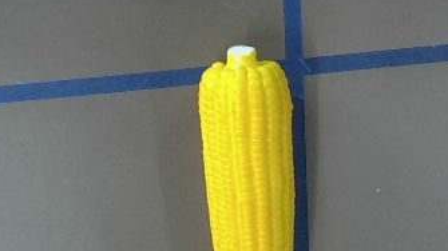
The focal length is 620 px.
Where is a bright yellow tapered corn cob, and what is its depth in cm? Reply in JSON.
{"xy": [245, 95], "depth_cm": 31.6}
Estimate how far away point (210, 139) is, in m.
0.333
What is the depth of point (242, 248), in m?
0.343
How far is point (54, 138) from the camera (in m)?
0.367
